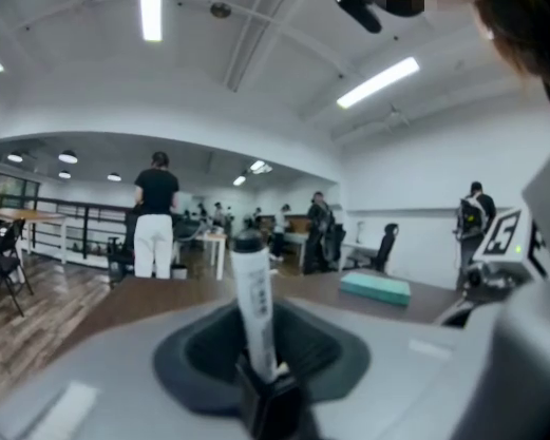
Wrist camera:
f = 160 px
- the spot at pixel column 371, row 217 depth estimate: 3.04 m.
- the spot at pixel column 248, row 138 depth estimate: 2.47 m.
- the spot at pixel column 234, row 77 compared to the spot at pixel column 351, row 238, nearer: The spot at pixel column 234, row 77.
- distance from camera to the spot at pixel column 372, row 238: 3.00 m.
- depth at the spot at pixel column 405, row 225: 2.44 m.
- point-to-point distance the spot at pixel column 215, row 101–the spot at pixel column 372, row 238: 3.86 m.
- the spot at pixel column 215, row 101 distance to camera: 2.18 m.
